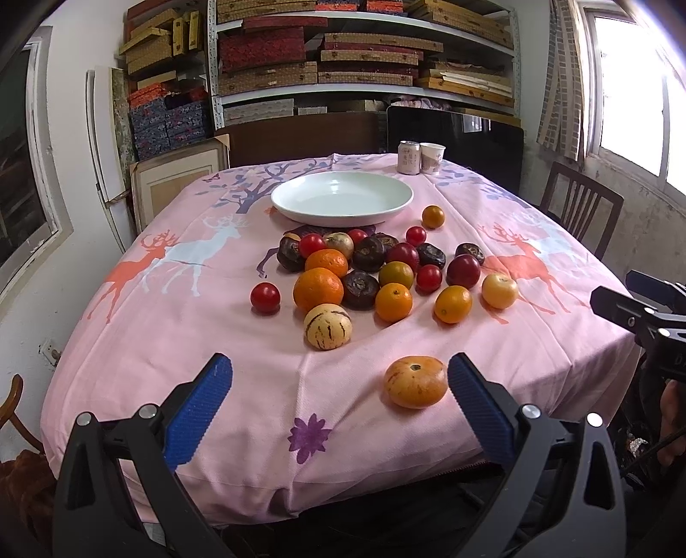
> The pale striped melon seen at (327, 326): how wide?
approx. 4.0 cm
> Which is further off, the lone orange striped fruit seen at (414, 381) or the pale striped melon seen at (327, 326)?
the pale striped melon
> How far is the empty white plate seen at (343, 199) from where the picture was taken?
approx. 49.1 cm
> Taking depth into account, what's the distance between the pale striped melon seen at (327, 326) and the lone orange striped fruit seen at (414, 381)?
approx. 8.6 cm
